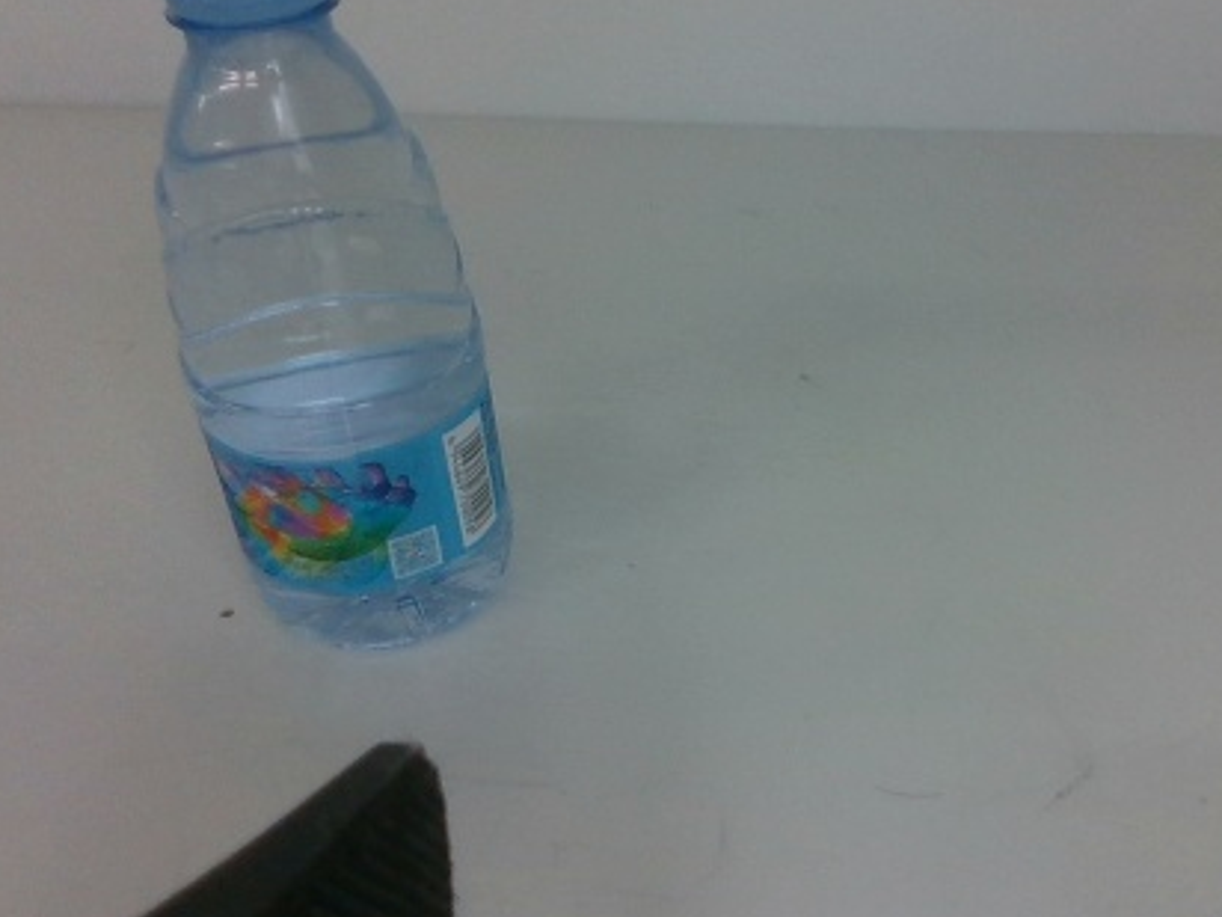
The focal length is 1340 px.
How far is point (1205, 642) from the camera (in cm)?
34.2
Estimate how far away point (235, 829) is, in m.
0.29
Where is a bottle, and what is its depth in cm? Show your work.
Location: (321, 301)
Edge pixels: (175, 314), (459, 255)
Apparent size = √((459 − 175)² + (314 − 255)²) = 290 px
Real size ≈ 6.1 cm
Distance = focal length × real size / apparent size = 1340 × 6.1 / 290 = 28.2 cm
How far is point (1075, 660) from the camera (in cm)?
33.6
